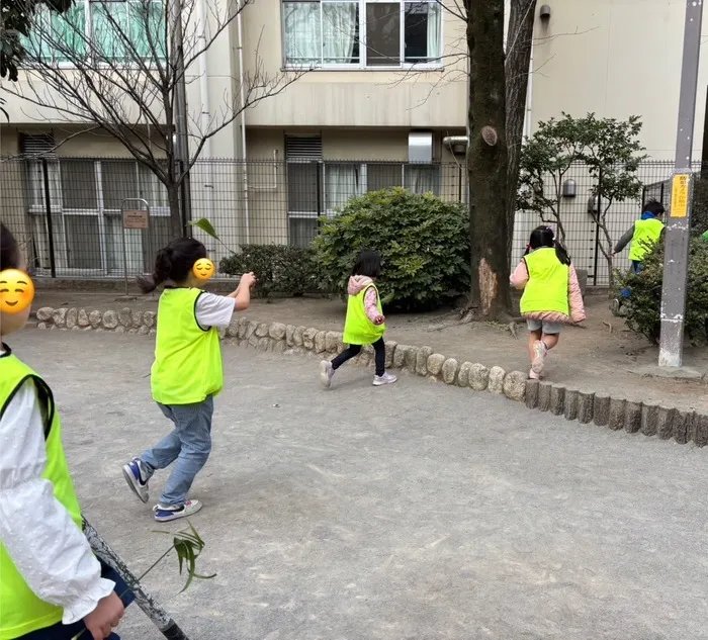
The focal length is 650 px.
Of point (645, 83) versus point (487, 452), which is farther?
point (645, 83)

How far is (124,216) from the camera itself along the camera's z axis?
36.5ft

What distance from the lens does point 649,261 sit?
6.37m

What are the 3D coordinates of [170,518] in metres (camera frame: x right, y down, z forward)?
(-1.01, 1.09, 3.60)

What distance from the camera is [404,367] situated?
6.83 m

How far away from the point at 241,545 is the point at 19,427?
82.6 inches

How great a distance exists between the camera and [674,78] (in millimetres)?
12242

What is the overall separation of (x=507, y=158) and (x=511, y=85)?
162cm

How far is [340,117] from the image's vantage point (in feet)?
41.4

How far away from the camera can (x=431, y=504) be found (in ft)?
12.4

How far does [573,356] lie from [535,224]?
19.2 ft

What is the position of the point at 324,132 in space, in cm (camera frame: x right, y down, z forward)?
(-60, -375, 1305)

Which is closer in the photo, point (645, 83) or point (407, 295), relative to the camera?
point (407, 295)

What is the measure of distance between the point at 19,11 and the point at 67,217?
455cm

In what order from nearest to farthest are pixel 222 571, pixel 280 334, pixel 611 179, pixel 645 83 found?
pixel 222 571 < pixel 280 334 < pixel 611 179 < pixel 645 83

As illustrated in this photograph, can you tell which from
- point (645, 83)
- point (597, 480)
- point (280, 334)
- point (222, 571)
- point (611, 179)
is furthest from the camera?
point (645, 83)

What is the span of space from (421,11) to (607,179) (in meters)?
5.23

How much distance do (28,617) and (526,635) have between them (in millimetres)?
1861

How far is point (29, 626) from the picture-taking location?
1555 millimetres

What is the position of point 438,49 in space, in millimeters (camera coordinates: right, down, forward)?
(1649, -5292, 12734)

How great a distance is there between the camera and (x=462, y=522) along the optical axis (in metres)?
3.55

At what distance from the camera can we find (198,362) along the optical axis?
11.7 feet

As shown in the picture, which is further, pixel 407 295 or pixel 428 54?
pixel 428 54
